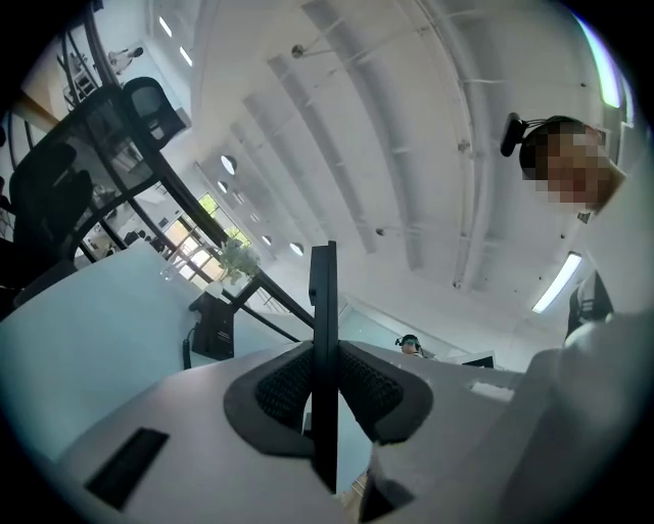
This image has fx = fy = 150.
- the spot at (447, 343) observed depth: 2.37 m
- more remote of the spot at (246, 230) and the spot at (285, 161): the spot at (246, 230)
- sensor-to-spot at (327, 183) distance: 3.82 m
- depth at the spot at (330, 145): 2.94 m
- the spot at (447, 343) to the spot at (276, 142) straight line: 6.27 m
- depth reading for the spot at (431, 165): 1.88 m
